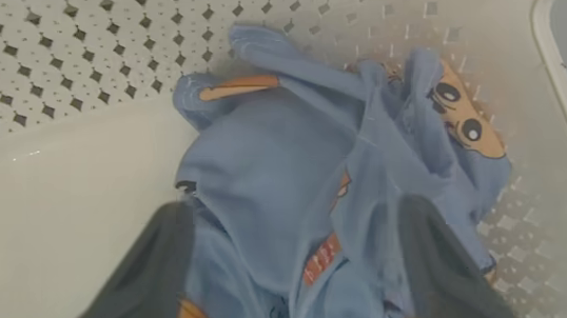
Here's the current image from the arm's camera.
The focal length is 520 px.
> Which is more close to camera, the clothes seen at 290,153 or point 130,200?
The clothes seen at 290,153
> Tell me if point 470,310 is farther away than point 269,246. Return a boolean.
False
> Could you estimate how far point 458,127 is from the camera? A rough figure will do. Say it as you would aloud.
Seventeen centimetres
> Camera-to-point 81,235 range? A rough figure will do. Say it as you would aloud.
Twenty-four centimetres
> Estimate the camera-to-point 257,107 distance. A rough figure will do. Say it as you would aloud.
Twenty centimetres
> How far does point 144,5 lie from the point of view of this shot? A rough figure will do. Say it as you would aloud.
Seventeen centimetres
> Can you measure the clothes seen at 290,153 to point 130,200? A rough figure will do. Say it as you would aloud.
Ten centimetres
